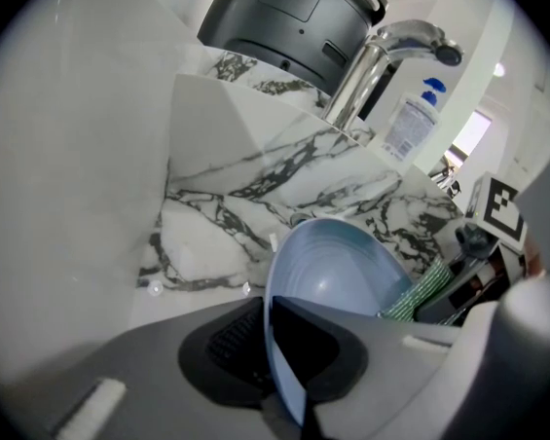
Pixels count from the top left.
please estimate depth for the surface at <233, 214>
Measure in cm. 17.4 centimetres
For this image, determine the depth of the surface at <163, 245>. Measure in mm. 111 millimetres
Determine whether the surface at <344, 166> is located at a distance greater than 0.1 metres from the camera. Yes
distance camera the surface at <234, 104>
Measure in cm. 11.5 centimetres
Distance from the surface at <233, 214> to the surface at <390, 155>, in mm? 282 millimetres
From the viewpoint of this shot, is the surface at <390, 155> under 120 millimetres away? No
